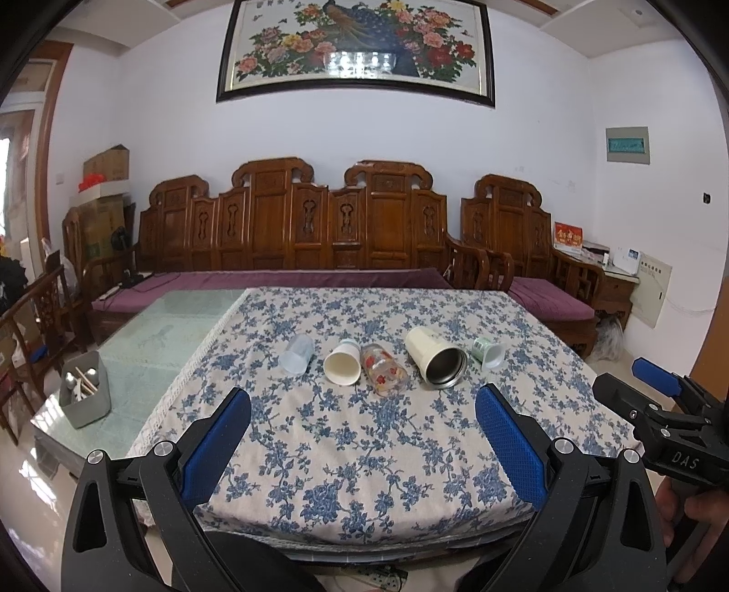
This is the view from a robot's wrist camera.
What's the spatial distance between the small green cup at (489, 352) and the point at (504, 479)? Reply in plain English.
The point at (504, 479) lies at a distance from the small green cup at (489, 352) of about 0.29 metres.
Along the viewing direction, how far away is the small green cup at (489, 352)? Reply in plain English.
The small green cup at (489, 352) appears at a camera distance of 0.55 metres.
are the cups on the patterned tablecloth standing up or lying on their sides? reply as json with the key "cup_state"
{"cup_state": "lying on their sides"}
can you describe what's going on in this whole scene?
it's a living room with a table covered by a blue floral cloth, and a handful of cups are laid out in a row on it. behind the table are carved wooden seats with purple cushions, and a big framed picture of a peacock and flowers hangs on the white wall. black gripper jaws with blue pads reach in from the bottom, and a hand holds another gripper on the right.
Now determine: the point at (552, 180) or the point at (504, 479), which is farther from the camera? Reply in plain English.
Between the point at (552, 180) and the point at (504, 479), the object deeper in the scene is the point at (552, 180).
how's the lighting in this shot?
it's bright enough indoors to see everything clearly, with some glare on the floor at the left.
